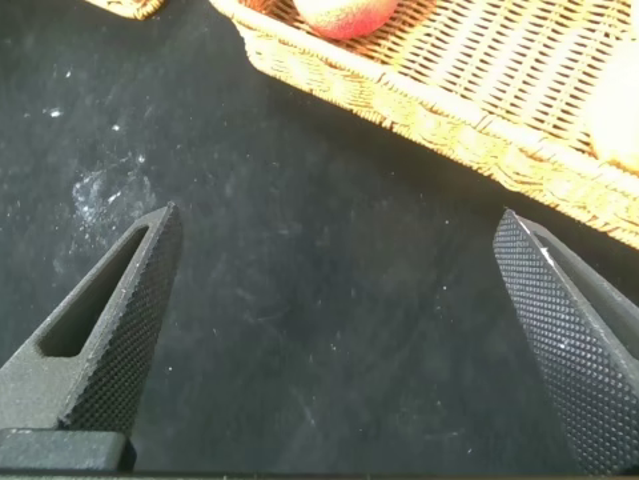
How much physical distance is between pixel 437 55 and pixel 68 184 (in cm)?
29.4

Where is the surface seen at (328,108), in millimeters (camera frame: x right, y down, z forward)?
(6, -91, 301)

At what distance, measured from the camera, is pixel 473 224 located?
0.26m

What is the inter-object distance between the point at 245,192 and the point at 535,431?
8.98 inches

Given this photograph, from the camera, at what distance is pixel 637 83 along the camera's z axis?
0.20 meters

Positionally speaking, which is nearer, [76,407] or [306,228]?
[76,407]

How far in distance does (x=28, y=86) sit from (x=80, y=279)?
187 millimetres

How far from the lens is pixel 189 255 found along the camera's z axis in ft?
1.00

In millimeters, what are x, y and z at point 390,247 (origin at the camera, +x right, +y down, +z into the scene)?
(44, 5, 273)

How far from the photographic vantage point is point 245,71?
322mm

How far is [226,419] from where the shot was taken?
10.91 inches

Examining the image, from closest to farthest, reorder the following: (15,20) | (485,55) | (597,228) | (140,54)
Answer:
(597,228) < (485,55) < (140,54) < (15,20)

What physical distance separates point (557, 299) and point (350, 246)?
18.3 cm

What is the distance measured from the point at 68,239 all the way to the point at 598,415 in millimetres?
353

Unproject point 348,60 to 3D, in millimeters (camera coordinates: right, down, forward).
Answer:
(15, -94, 227)

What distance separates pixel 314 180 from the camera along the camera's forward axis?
0.29 m

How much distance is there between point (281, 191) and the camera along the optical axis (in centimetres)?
29.7

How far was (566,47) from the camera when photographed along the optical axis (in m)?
0.26

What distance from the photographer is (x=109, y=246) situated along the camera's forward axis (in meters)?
0.32

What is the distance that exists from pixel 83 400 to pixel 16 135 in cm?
38.3

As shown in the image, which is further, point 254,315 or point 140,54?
point 140,54

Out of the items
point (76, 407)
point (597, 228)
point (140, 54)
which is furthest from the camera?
point (140, 54)

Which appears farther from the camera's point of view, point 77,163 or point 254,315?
point 77,163
